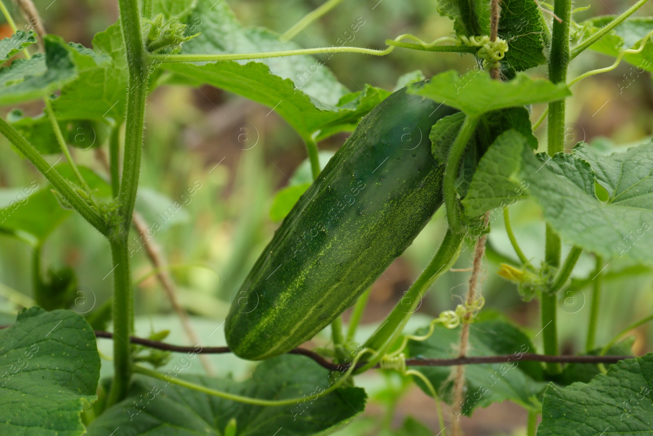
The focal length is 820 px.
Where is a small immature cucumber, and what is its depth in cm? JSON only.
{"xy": [342, 229], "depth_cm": 33.6}
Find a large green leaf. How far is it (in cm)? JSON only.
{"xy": [488, 92], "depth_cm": 27.8}
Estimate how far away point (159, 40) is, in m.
0.317
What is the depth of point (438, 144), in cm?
31.8
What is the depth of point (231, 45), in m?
0.435
